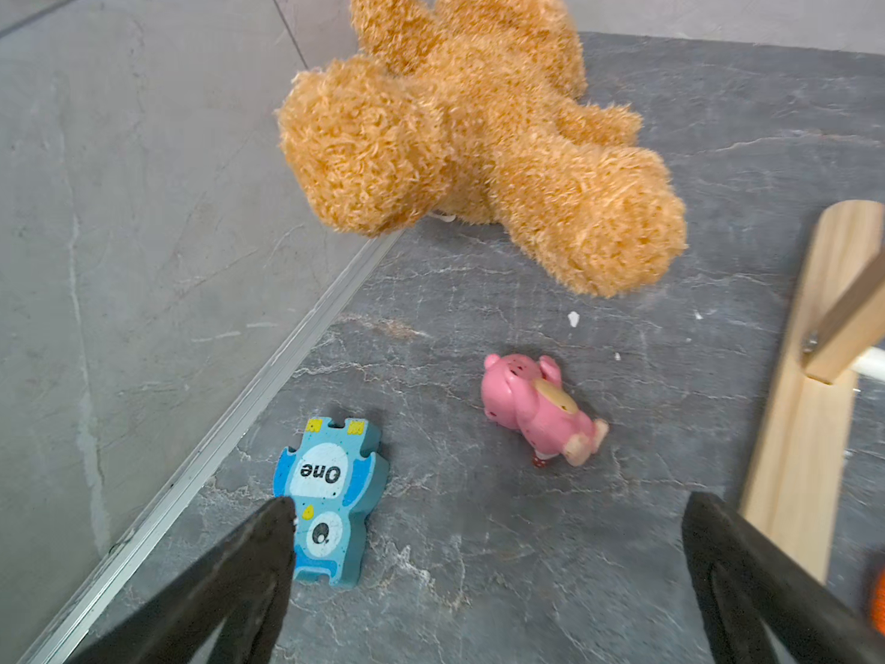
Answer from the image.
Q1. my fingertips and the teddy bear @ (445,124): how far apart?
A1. 16.7 centimeters

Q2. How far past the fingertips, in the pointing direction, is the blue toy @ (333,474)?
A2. 8.2 centimeters

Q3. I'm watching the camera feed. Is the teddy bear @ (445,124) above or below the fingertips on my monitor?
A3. above

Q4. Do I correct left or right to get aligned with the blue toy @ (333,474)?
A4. left

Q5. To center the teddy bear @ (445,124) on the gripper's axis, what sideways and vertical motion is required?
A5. left: 2.2 centimeters, up: 7.1 centimeters

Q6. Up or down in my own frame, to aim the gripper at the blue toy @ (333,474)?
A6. down

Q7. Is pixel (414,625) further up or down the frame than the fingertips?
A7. down

